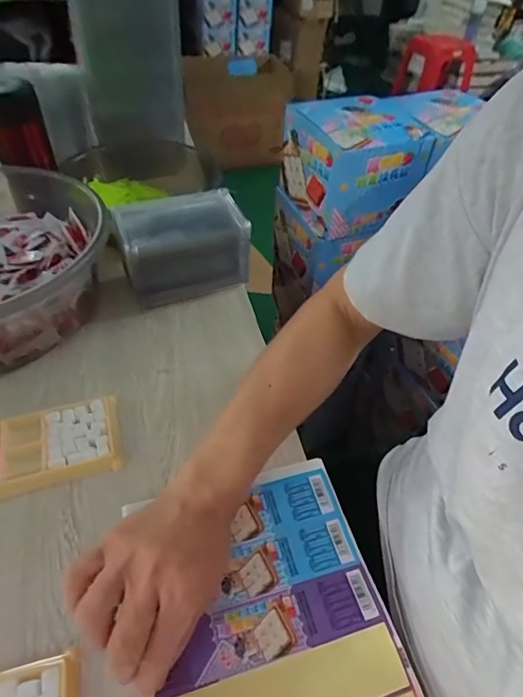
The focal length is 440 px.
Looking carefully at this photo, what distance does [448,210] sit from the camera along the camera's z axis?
0.269 metres

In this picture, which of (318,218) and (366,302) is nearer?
(366,302)

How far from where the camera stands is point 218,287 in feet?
1.807

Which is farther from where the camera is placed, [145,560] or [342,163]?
[342,163]

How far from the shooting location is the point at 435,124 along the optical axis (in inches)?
24.32

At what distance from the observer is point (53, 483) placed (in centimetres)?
37.7

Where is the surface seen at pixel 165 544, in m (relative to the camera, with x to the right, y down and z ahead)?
(-0.060, 0.122, 0.276)

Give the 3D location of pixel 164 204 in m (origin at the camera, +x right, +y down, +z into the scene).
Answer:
(-0.115, -0.170, 0.526)

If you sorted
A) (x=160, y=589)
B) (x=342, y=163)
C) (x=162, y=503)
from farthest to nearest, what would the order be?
(x=342, y=163), (x=162, y=503), (x=160, y=589)

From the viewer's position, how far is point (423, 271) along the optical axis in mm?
304

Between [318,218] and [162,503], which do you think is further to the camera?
[318,218]

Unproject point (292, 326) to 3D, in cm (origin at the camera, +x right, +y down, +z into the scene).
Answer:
(2.6, -1.9, 38.1)

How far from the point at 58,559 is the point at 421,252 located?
1.150ft

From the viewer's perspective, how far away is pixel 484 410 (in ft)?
0.778

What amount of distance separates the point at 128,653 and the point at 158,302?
0.365 m

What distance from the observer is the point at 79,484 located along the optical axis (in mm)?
379

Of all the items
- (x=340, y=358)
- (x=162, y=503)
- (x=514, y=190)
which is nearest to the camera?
(x=514, y=190)

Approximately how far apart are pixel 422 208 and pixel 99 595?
0.309 metres

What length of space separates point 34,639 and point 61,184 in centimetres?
48.2

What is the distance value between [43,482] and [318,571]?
9.37 inches

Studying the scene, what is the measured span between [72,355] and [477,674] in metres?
0.442

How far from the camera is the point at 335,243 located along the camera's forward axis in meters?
0.669

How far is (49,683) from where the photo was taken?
0.280 m
